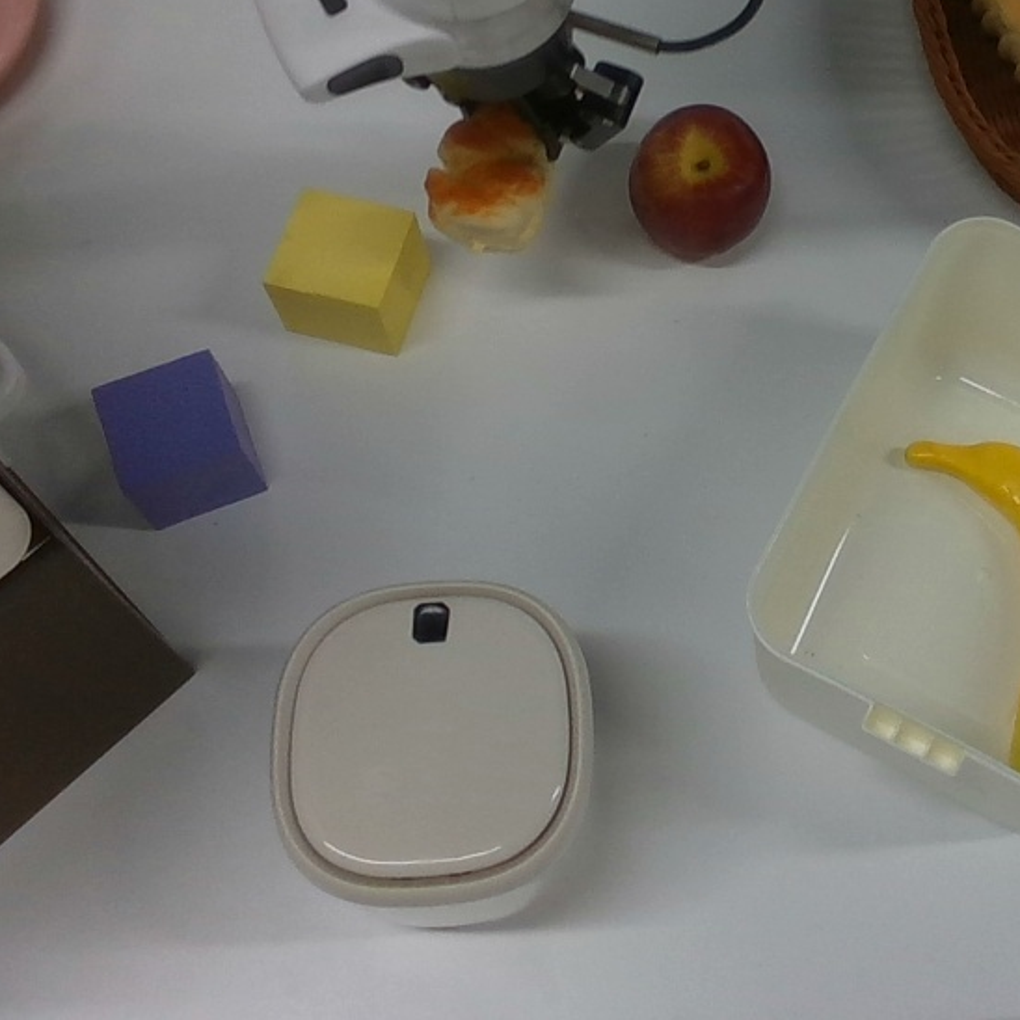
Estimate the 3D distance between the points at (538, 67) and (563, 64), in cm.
2.5
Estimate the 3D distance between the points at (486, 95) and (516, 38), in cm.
6.9
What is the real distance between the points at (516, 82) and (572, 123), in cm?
9.5
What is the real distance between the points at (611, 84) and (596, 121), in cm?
2.0
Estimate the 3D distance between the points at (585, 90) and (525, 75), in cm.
5.4
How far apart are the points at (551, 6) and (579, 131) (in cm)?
13.9
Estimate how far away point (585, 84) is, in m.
0.763
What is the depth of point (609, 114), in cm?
76.8
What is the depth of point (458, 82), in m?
0.716
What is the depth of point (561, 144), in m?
0.848
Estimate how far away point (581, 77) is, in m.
0.762
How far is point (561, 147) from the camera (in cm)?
85.2
